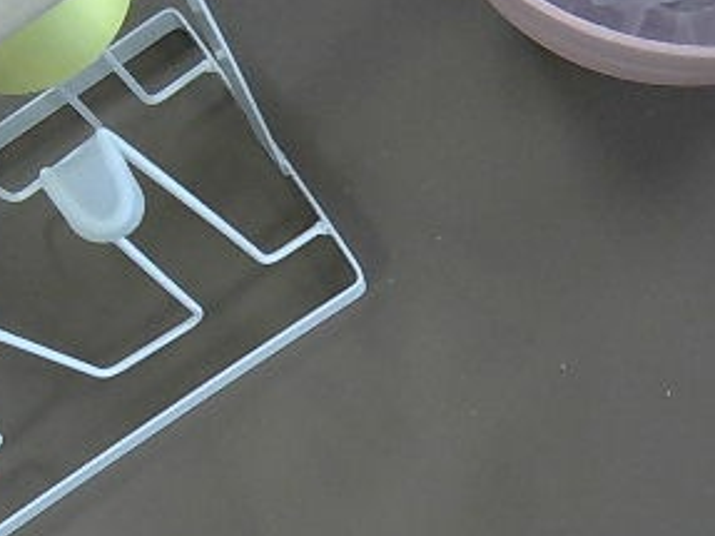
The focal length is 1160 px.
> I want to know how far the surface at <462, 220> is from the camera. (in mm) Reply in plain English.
The camera is separated from the surface at <462, 220> by 436 mm.
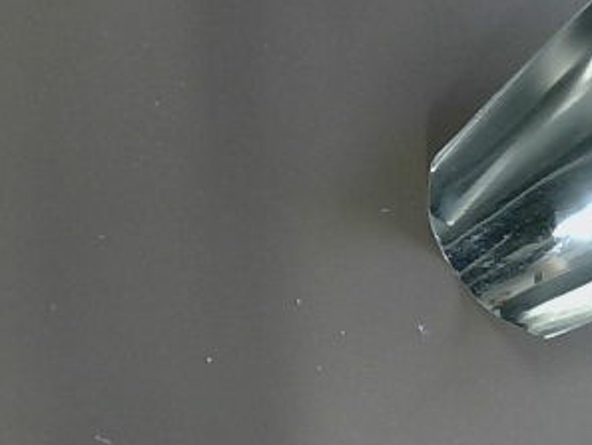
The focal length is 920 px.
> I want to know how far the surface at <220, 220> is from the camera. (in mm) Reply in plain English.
The camera is separated from the surface at <220, 220> by 326 mm.
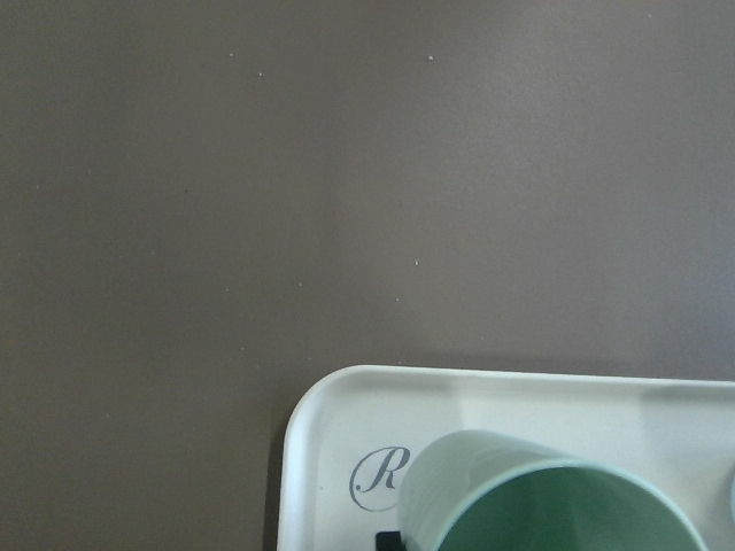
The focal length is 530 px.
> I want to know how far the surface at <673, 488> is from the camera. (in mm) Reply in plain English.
The camera is separated from the surface at <673, 488> by 251 mm.
